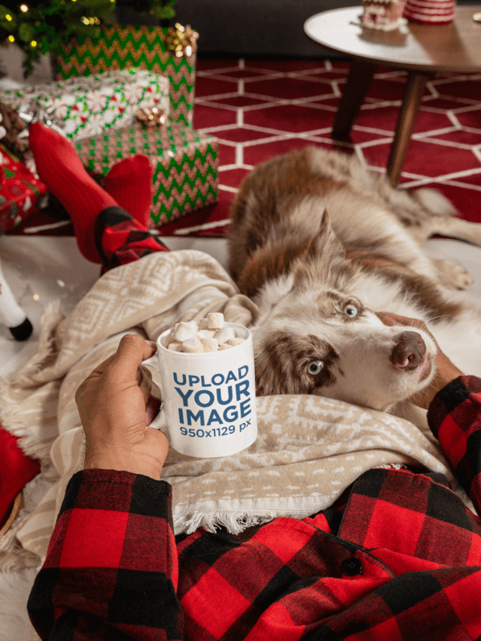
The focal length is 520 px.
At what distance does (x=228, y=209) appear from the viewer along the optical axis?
8.23 feet

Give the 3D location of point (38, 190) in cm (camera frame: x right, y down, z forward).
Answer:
(-83, -53, 215)

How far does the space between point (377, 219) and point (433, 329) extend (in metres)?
0.51

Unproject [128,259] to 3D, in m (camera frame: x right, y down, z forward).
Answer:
(-0.30, -0.16, 1.40)

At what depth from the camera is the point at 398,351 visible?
0.90 m

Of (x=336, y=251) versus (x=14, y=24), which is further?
(x=14, y=24)

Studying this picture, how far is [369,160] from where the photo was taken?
299cm

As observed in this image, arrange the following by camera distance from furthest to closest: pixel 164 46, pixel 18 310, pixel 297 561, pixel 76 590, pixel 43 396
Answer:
pixel 164 46 > pixel 18 310 > pixel 43 396 > pixel 297 561 > pixel 76 590

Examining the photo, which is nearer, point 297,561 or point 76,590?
point 76,590

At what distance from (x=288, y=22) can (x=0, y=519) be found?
15.2 feet

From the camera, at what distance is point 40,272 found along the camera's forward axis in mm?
2004

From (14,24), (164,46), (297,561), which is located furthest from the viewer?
(164,46)

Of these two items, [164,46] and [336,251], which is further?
[164,46]

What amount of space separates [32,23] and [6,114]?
420mm

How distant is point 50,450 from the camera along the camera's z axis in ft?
3.47

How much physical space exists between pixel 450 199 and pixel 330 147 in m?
0.85

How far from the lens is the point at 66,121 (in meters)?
2.22

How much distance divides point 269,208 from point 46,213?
128cm

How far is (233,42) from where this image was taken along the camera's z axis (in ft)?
15.2

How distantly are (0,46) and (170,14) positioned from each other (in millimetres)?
811

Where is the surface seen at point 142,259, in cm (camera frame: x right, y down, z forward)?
(-25, -15, 132)

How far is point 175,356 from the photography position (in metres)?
0.63

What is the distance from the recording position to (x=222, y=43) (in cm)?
463
